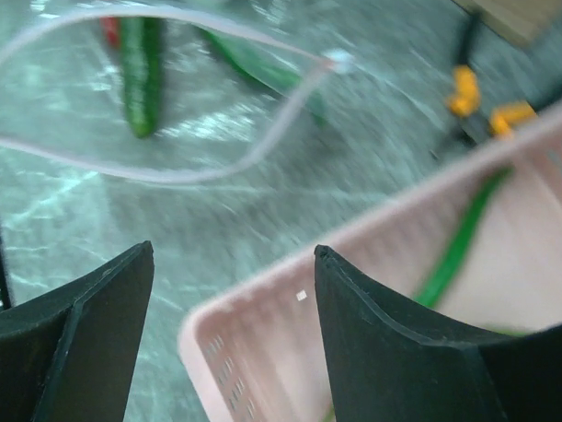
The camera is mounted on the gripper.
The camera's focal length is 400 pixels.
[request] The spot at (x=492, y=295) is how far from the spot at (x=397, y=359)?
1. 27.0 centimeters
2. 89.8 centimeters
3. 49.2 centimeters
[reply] 1
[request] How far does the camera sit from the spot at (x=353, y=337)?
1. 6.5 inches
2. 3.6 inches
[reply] 2
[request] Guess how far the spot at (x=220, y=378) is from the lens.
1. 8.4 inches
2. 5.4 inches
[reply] 1
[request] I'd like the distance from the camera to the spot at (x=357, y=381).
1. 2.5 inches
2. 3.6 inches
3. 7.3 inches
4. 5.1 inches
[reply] 2
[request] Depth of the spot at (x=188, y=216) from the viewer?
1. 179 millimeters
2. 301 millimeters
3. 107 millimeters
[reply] 2
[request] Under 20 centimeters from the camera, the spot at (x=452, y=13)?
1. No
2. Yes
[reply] 1
